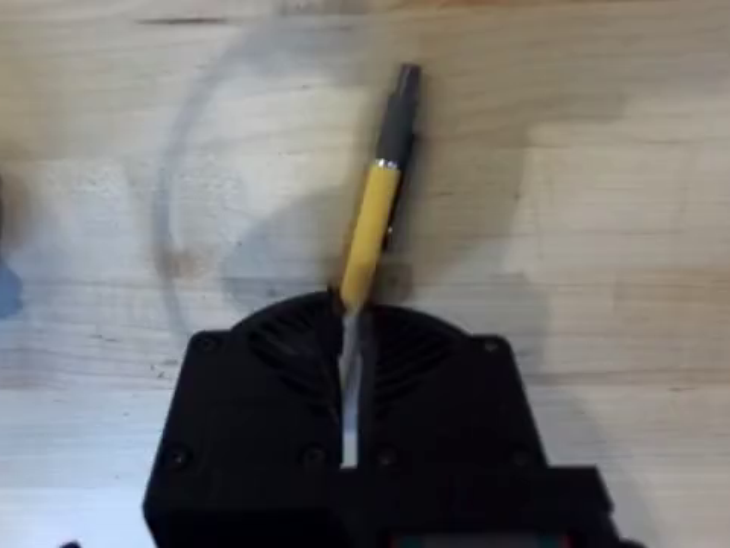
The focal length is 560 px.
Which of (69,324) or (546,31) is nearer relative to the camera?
(546,31)

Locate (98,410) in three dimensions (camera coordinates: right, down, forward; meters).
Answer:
(-0.109, 0.056, 0.224)

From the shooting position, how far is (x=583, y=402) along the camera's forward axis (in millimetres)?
221

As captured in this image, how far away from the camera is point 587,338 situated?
0.21m

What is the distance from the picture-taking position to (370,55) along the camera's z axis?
7.36 inches

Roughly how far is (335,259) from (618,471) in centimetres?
14.3

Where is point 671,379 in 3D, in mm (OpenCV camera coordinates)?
(117, 41, 218)

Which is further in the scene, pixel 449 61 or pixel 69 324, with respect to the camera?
pixel 69 324

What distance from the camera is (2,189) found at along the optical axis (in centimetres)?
19.9

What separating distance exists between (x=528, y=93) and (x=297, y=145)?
8.1cm

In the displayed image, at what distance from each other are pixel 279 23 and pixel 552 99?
96 millimetres

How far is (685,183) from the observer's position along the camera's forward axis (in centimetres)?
19.8

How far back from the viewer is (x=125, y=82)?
0.621 ft

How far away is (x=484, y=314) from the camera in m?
0.21

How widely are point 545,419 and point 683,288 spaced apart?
7.1cm

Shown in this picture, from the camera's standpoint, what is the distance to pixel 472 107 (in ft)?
0.63
